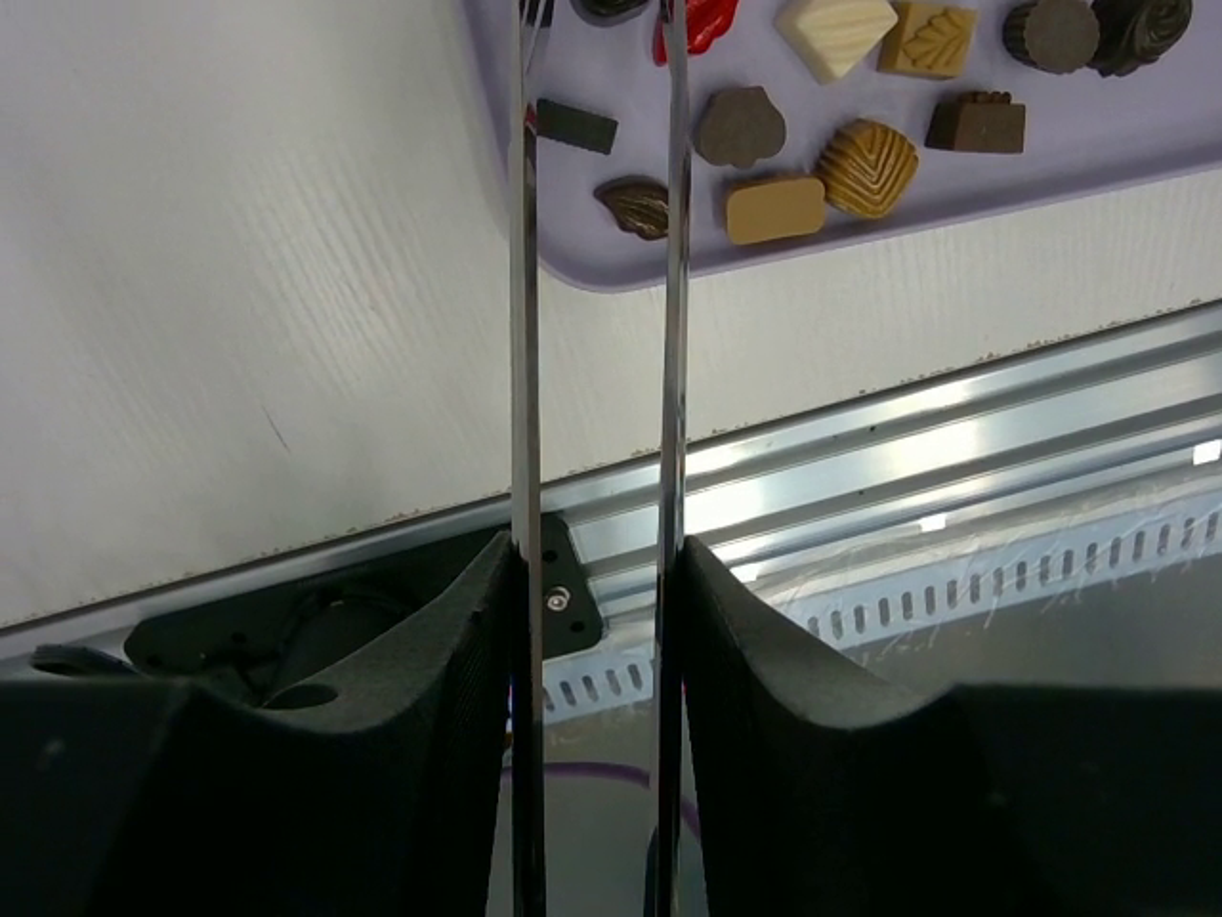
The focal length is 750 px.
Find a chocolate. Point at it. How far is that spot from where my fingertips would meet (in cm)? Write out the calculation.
Where the fingertips would meet: at (595, 554), depth ≈ 14.9 cm
Chocolate: at (739, 132), depth ≈ 22.9 cm
Forward = object depth - fingertip depth = 22.9 - 14.9 = 8.0 cm
Right of the fingertips ≈ 4.2 cm
Down from the fingertips ≈ -11.9 cm
Total distance = √(forward² + right² + down²) = √(8.0² + 4.2² + (-11.9)²) = 14.9 cm
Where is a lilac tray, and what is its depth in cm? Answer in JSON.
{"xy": [1100, 134], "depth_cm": 25.2}
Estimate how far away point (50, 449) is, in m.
0.283
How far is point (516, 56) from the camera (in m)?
0.223
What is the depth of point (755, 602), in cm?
10.7
